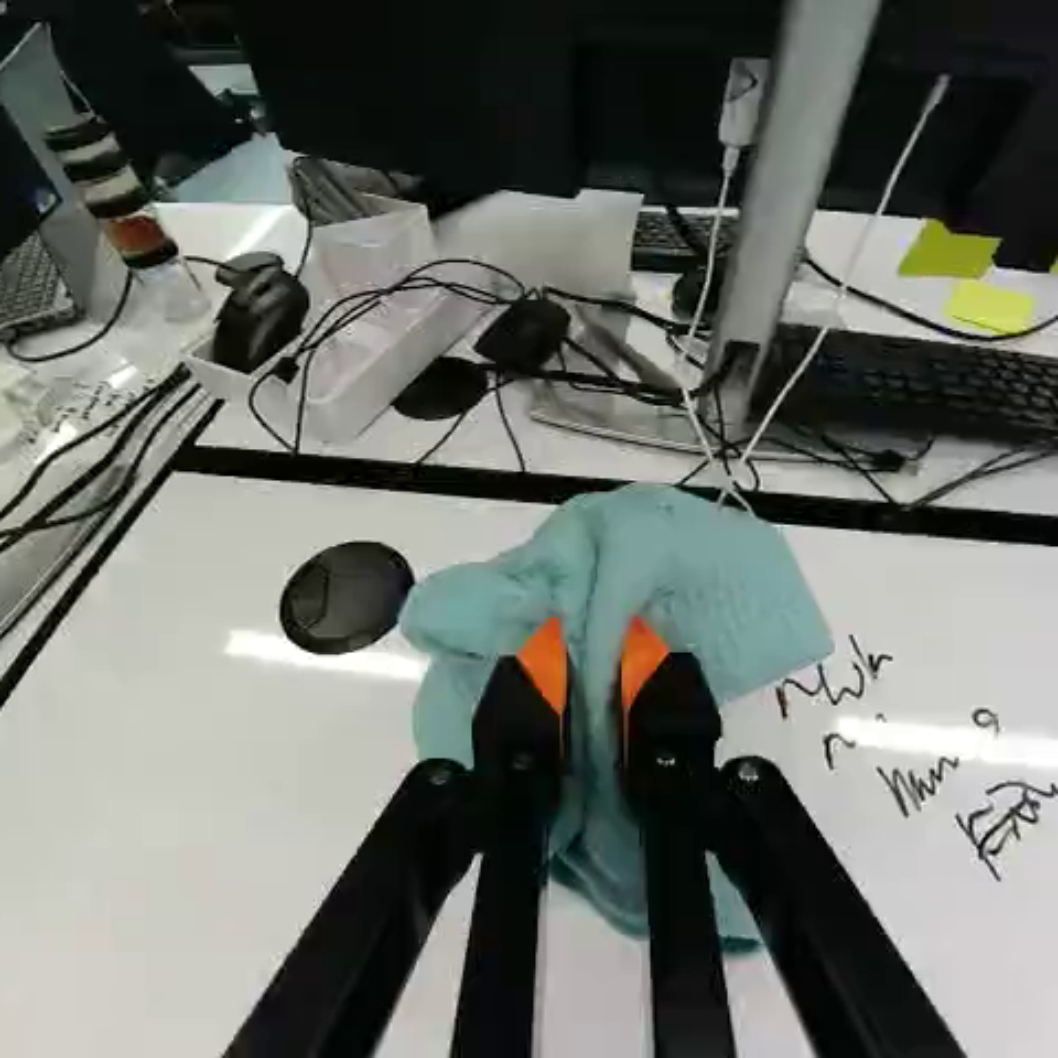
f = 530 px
Relative to the camera, the round black disc sits at a depth of 36 centimeters.
The width across the round black disc works out to 9 centimeters.
